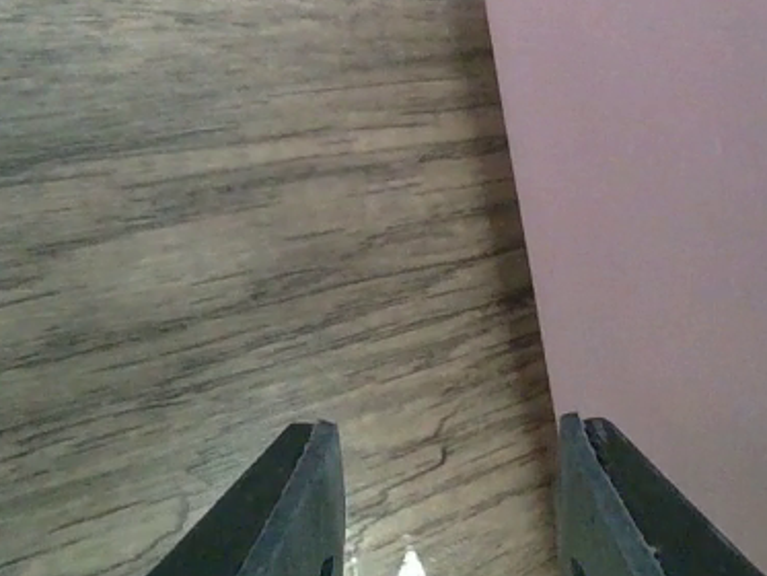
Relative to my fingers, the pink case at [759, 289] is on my right.
